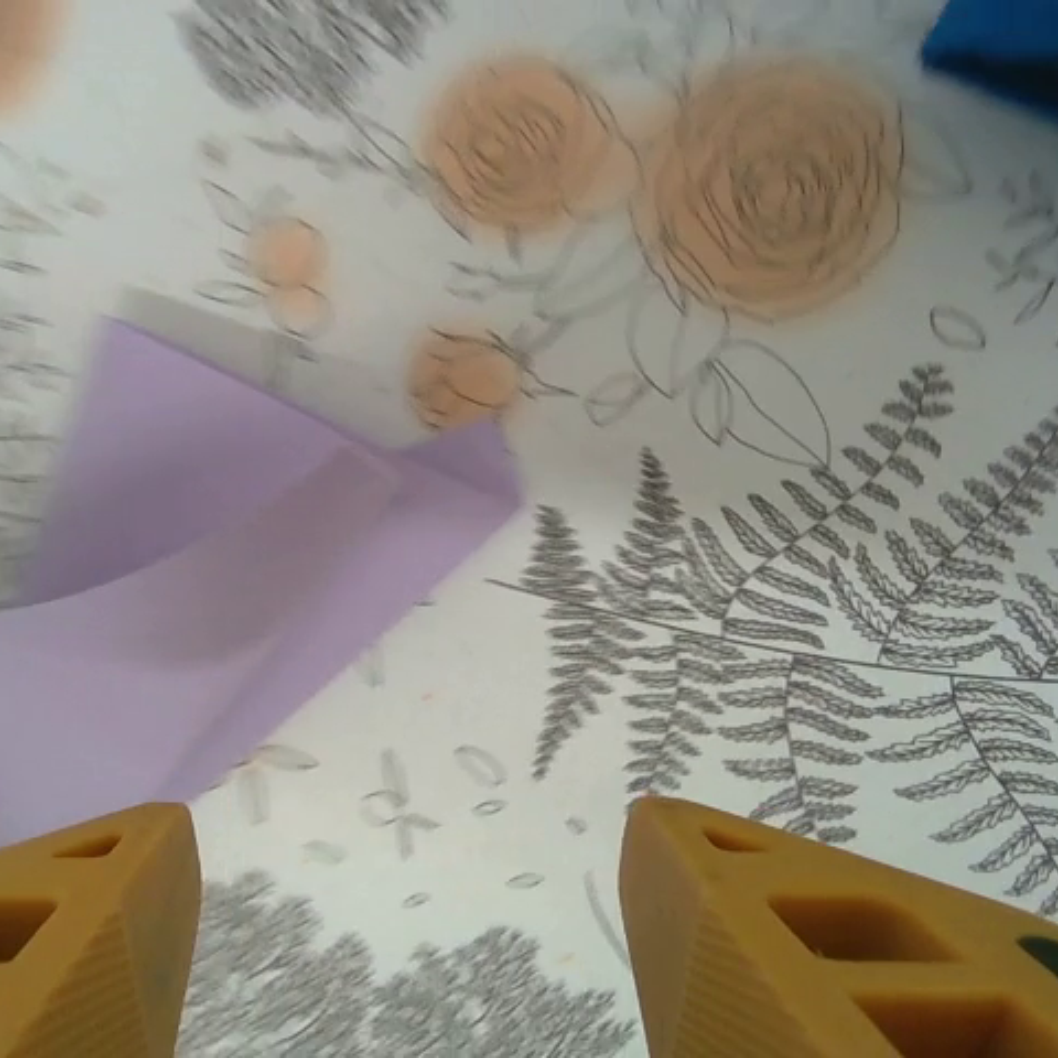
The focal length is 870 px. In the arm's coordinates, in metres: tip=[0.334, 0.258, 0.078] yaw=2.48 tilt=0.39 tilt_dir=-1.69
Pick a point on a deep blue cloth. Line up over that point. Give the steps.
Deep blue cloth: at (1037, 54)
Going straight down, the gripper lands at: (485, 673)
Offset right in the picture ≈ 0.070 m
Offset up in the picture ≈ 0.089 m
Picture right, in the arm's axes = (cos(yaw), sin(yaw)) = (cos(2.48), sin(2.48)) = (-0.789, 0.614)
Picture up, in the arm's axes = (-sin(yaw), cos(yaw)) = (-0.614, -0.789)
Move = offset right × picture right + offset up × picture up = 0.070 × (-0.789, 0.614) + 0.089 × (-0.614, -0.789) = (-0.110, -0.027) m
Target = tip + move = (0.334, 0.258) + (-0.110, -0.027) = (0.224, 0.231) m
Distance to move = √((-0.110)² + (-0.027)²) = 0.113 m
Lined up before moving (within 0.02 m)? 0.113 ≥ 0.02, so no
